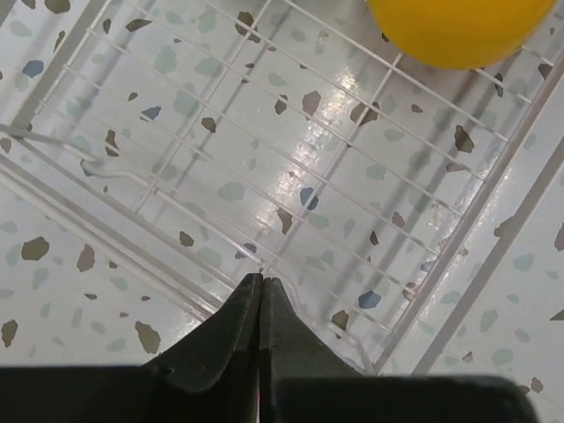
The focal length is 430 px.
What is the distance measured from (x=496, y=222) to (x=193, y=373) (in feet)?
0.92

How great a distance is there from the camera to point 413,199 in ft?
0.98

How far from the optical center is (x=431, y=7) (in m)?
0.22

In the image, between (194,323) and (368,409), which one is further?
(194,323)

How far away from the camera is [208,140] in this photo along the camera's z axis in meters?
0.30

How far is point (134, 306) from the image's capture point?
30.4 cm

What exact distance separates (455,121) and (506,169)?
4.8 centimetres

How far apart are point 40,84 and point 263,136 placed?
0.17 meters

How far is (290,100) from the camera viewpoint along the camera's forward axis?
30.4cm

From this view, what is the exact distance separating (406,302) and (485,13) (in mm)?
183

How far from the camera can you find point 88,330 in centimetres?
30.5

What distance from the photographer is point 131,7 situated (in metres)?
0.31

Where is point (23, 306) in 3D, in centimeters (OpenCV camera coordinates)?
(-18.4, 6.8, 30.7)

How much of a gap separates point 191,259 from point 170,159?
0.07m

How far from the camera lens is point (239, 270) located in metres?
0.30

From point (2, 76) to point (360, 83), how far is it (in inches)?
10.10

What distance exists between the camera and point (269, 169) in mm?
303

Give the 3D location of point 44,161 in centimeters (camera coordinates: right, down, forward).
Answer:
(-16.9, -3.6, 30.9)

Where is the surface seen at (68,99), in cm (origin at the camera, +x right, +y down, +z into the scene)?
(-15.3, -8.0, 30.9)

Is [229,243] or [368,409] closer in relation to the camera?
[368,409]

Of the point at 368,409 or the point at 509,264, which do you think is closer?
the point at 368,409
